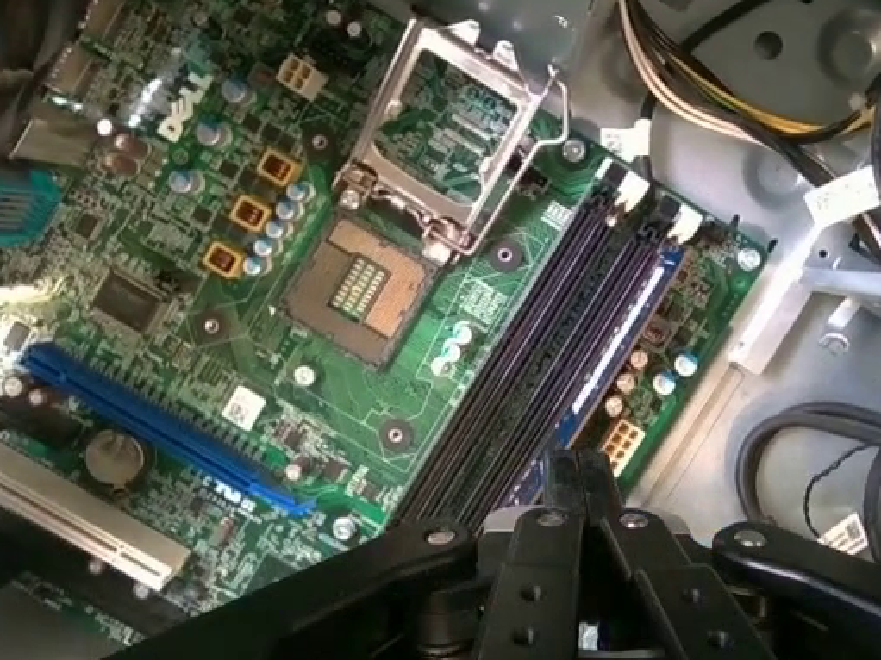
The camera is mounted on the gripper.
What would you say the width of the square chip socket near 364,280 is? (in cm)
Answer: 4.0 centimetres.
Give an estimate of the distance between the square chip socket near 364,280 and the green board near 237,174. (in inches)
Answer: 2.2 inches.
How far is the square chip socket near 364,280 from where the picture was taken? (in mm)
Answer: 238 millimetres.
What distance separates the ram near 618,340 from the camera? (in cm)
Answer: 22.1 centimetres.
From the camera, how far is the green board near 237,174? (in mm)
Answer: 235 millimetres.
